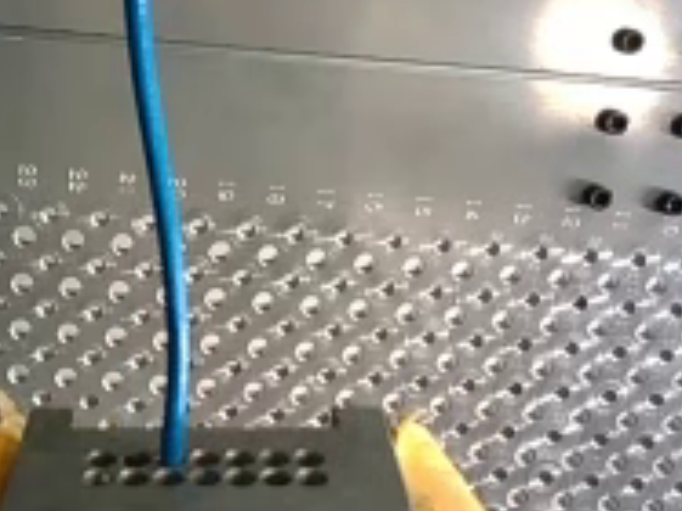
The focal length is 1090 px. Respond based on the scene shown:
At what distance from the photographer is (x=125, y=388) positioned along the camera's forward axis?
1.495ft

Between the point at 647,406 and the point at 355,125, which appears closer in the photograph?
the point at 355,125

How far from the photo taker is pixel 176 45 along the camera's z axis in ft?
1.380

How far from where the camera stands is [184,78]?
42.5 cm

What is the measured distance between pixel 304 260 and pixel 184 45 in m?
0.099

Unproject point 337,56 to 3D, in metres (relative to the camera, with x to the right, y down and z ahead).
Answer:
(-0.002, -0.077, 0.433)

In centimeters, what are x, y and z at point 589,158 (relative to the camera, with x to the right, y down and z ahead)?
(9.7, -3.8, 45.6)

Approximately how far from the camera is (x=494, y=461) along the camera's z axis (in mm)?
487

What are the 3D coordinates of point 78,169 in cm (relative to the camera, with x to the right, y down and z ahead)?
(-10.4, -3.4, 42.9)

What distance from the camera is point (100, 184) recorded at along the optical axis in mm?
431

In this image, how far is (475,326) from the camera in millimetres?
469

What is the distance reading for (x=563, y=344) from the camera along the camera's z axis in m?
0.477

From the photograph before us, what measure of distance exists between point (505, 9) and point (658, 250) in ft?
0.388

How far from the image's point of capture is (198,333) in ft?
1.487

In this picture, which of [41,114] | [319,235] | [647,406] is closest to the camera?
[41,114]

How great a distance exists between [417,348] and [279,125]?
111mm

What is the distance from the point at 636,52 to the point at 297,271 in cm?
15.3

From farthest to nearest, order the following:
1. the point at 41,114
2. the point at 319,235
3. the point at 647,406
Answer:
1. the point at 647,406
2. the point at 319,235
3. the point at 41,114

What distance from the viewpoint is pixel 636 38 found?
0.442 metres

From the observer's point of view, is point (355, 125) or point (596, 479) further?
point (596, 479)

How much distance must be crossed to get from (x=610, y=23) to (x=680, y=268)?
105 millimetres

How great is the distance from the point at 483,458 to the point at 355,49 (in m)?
0.185
